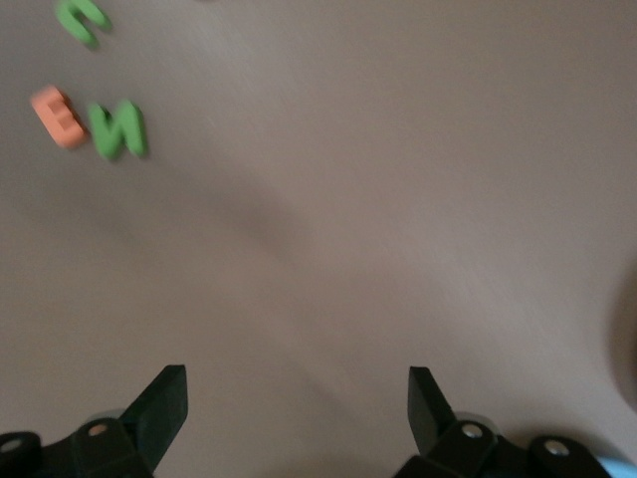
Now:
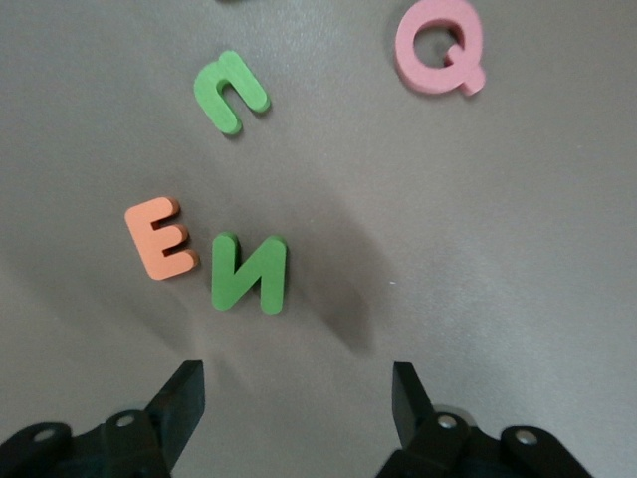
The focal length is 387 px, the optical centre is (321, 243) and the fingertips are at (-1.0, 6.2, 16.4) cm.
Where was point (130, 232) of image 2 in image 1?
[35, 111]
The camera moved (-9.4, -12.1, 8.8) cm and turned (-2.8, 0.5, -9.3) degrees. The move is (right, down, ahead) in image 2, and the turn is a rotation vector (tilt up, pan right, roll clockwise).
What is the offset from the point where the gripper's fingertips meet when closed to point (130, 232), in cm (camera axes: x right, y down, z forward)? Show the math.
Same point in image 1: (35, 111)
Lens distortion: small
Without the rotation = (35, 111) rotated by (2.8, -0.5, 9.3) degrees = (51, 42)
Disparity in y = 42 − 232 = -190 px
Pixels from centre = 42 − 243 = -201 px
Depth = (focal length × move down − pixels from centre × move ahead) ÷ disparity = (387 × (-12.1) − (-201) × 8.8) ÷ (-190) = (-4682.7 − (-1768.8)) ÷ (-190) = -2913.9 ÷ (-190) = 15.3 cm
Right of the camera = (x − centre x) × depth ÷ focal length = (130 − 321) × 15.3 ÷ 387 = -7.6 cm
Down from the camera = (y − centre y) × depth ÷ focal length = (232 − 243) × 15.3 ÷ 387 = -0.4 cm
From the fingertips = (right, down, depth) − fingertips = (-7.6, -0.4, 15.3) − (-1.0, 6.2, 16.4) = (-6.6, -6.6, -1.1) cm
Would the fingertips close on that exact spot? no
